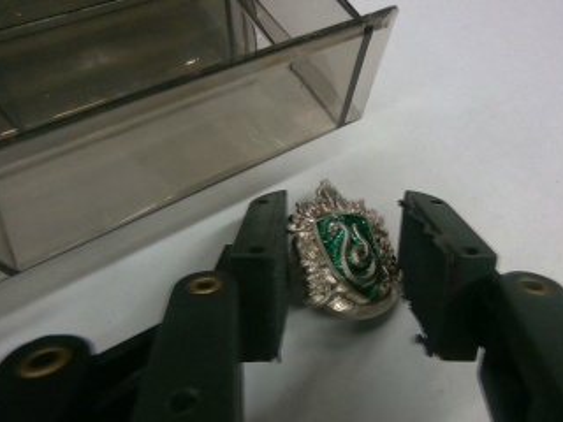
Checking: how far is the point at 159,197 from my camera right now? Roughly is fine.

8 cm.

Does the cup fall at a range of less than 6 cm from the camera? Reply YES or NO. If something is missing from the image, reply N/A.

N/A

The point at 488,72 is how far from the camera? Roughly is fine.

16 cm.

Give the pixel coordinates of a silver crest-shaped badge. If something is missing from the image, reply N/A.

350,252

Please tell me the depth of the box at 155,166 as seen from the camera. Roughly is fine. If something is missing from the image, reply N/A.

7 cm.

